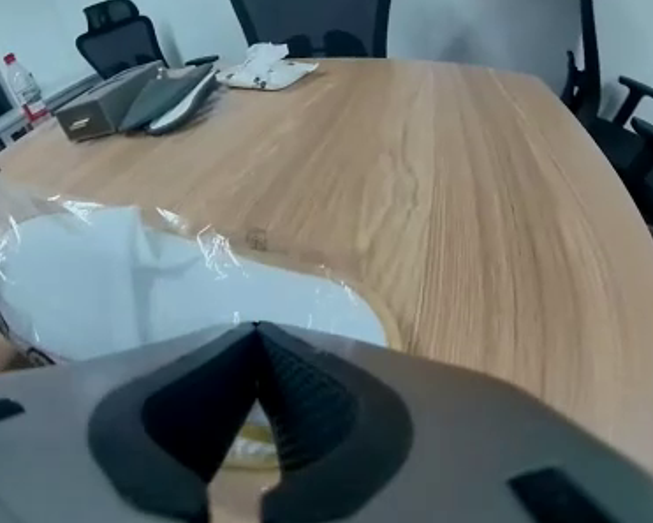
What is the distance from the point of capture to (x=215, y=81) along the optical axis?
14.91 inches

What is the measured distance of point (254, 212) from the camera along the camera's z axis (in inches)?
7.66

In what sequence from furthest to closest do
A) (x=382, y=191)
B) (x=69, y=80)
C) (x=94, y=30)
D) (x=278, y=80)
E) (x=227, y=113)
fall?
(x=69, y=80), (x=94, y=30), (x=278, y=80), (x=227, y=113), (x=382, y=191)

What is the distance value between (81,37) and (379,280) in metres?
1.752

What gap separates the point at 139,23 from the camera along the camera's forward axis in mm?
893

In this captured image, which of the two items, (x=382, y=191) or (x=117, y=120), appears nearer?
(x=382, y=191)

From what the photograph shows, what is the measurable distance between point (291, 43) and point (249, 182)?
0.764 metres

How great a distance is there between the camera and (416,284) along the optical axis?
0.517ft

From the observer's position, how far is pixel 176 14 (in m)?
1.003

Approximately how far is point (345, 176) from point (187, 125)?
24.8 cm

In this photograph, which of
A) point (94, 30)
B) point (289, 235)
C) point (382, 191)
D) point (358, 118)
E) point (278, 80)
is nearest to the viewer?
point (289, 235)

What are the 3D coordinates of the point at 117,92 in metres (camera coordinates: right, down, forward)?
(-0.330, -0.264, 0.282)

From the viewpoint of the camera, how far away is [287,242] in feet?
0.580

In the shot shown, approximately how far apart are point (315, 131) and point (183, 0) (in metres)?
1.705

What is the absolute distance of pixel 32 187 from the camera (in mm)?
226

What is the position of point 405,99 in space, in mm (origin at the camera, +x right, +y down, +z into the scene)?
(115, -205, 315)

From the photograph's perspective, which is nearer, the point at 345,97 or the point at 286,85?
the point at 345,97

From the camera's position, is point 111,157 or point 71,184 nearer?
point 71,184

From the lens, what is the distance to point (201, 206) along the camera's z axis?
0.198 m

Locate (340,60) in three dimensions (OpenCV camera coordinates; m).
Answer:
(0.050, -0.400, 0.452)

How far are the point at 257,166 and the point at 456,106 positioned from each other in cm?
26.6

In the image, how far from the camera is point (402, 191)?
20.5cm

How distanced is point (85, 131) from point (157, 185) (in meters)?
0.272
